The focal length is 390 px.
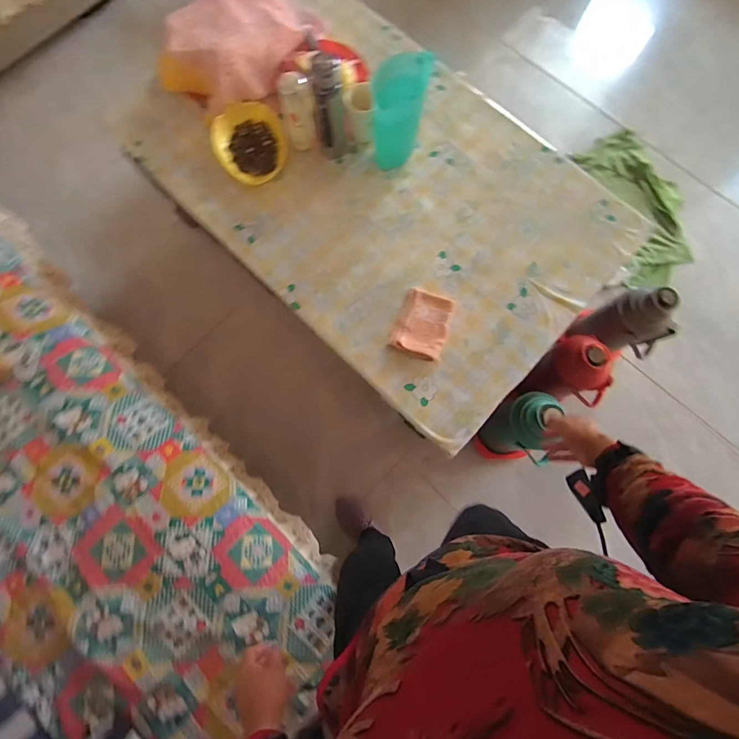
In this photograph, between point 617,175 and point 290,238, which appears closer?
point 290,238

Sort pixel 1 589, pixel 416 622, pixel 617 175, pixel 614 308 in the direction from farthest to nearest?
pixel 617 175
pixel 614 308
pixel 1 589
pixel 416 622

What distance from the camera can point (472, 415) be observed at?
92.7cm

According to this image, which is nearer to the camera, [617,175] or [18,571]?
[18,571]

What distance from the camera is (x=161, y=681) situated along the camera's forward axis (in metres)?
0.838

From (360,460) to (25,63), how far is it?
223.6 cm

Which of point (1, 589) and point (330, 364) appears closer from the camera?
point (1, 589)

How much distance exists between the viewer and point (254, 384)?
1.412m

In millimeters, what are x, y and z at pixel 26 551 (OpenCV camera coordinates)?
(-790, 419, 902)

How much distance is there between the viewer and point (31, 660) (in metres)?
0.858

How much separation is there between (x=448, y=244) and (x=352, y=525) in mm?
923

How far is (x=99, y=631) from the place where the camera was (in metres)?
0.849

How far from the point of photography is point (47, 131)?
181.6cm

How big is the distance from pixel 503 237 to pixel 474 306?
203mm

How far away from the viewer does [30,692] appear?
840 millimetres

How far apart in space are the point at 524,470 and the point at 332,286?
0.913m

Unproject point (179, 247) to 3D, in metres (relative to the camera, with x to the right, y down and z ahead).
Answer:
(-0.728, -0.469, 1.504)

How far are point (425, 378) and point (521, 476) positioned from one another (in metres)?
0.668

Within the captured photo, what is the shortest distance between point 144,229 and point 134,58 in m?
1.074

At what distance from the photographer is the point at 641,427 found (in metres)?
1.400

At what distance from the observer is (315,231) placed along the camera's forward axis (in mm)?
1018

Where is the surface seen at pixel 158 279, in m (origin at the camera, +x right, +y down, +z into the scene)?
(-0.810, -0.346, 1.506)

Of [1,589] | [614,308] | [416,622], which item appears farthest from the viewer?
[614,308]
